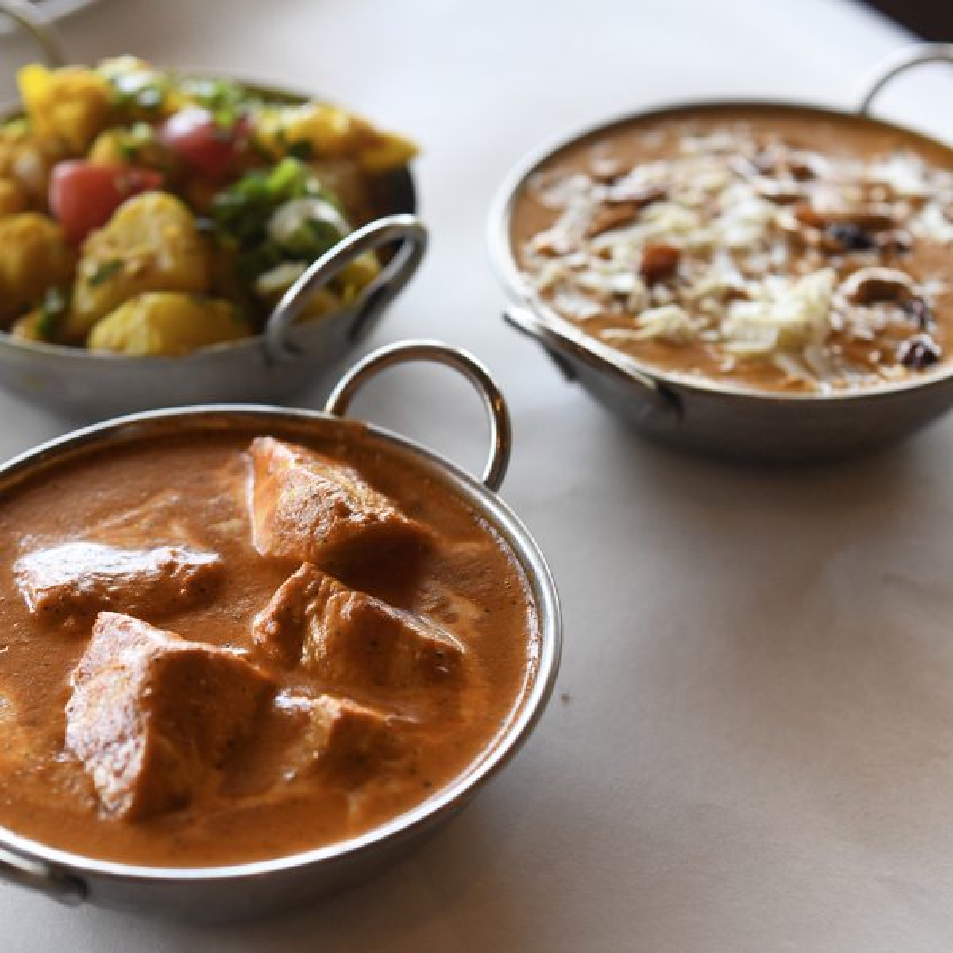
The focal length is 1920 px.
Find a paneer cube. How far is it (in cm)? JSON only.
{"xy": [353, 636], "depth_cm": 39.6}
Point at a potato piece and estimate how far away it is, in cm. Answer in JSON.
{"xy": [329, 135], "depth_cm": 54.2}
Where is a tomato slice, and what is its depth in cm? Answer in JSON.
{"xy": [94, 192], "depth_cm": 51.7}
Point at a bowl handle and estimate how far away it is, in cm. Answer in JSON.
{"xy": [451, 361], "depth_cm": 44.3}
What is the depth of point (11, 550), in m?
0.420
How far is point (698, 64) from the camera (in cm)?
69.9
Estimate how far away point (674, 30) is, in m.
0.722
